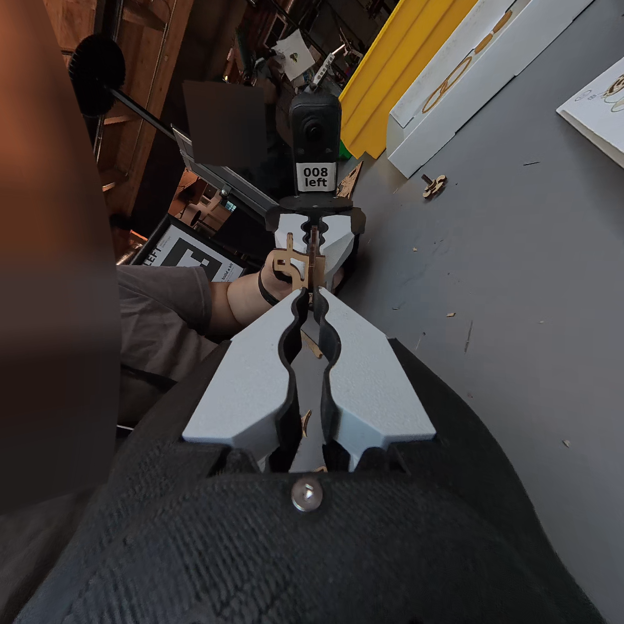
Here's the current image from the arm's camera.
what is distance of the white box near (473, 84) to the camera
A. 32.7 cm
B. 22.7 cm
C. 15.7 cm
B. 22.7 cm
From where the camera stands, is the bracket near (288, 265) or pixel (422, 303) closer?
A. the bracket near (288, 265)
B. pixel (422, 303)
A. the bracket near (288, 265)
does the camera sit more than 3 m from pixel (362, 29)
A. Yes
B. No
A. Yes
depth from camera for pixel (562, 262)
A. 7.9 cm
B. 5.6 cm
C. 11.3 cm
C. 11.3 cm
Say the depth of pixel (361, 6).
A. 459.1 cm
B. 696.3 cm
A. 459.1 cm
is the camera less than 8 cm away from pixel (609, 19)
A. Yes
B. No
B. No
